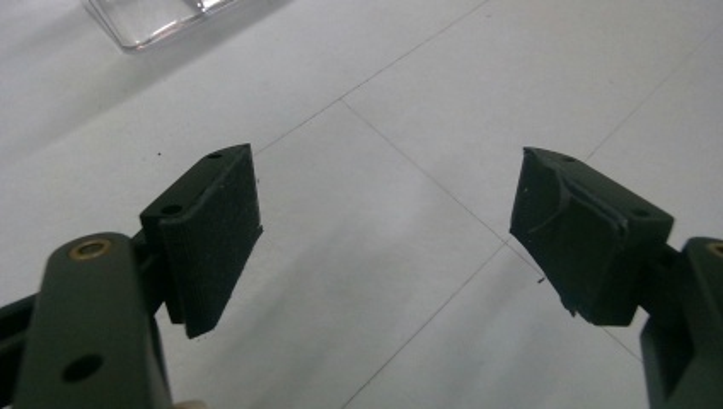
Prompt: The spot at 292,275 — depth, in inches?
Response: about 5.0 inches

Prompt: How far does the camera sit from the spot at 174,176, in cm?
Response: about 14.6 centimetres

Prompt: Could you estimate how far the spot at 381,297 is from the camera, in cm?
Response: about 12.5 centimetres

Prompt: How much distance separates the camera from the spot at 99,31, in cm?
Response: about 18.5 centimetres

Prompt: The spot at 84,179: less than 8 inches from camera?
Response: yes

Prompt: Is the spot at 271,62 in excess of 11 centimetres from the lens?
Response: yes

